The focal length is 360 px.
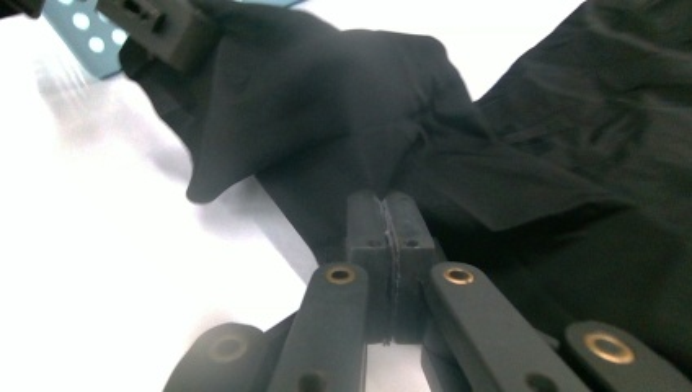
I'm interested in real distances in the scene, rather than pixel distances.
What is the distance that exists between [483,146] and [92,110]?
0.241 m

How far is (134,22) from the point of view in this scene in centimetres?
11.2

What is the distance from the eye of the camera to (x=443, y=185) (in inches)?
6.12

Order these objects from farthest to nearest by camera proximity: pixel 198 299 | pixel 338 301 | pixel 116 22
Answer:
pixel 198 299 > pixel 116 22 > pixel 338 301

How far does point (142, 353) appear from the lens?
133 mm

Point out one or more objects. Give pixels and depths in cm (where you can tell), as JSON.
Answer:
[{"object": "black garment", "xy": [343, 105]}, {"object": "blue basket", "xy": [85, 41], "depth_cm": 22.7}]

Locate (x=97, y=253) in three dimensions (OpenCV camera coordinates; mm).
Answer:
(-114, 27, 162)

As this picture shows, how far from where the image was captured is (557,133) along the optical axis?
17.9 cm

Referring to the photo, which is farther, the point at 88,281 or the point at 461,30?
the point at 461,30

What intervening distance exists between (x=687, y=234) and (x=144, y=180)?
231 millimetres

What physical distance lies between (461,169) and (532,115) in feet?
0.215

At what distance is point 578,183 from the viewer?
0.470ft

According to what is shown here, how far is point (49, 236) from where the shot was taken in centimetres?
17.2

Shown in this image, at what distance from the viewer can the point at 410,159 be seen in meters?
0.166

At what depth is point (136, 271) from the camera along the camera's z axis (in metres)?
0.154

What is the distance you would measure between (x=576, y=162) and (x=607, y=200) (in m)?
0.034

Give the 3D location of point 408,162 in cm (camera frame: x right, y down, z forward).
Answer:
(3.0, -1.5, 16.5)

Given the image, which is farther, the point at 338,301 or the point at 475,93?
the point at 475,93
